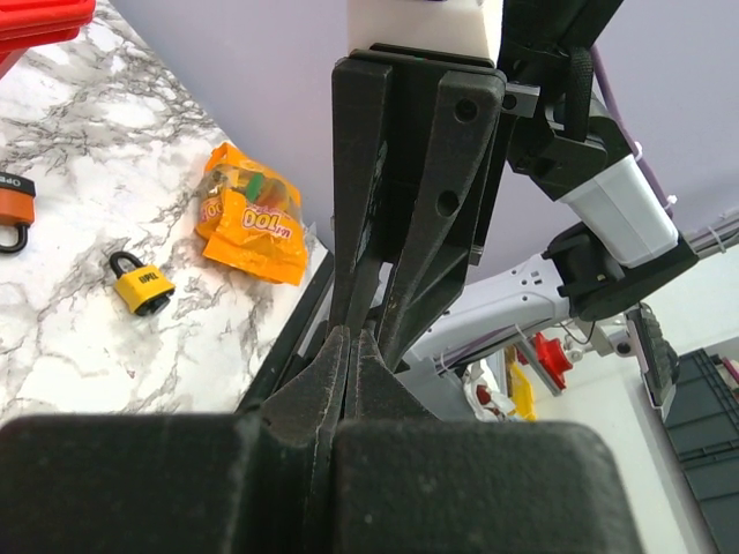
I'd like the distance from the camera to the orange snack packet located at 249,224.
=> 568 millimeters.
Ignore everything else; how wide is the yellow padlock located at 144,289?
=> 43 millimeters.
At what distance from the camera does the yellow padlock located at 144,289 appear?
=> 438 millimeters.
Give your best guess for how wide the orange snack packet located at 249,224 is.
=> 132 millimeters.
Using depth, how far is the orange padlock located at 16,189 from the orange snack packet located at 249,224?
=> 237 millimeters.
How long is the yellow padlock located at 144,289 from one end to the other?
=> 74 millimeters.
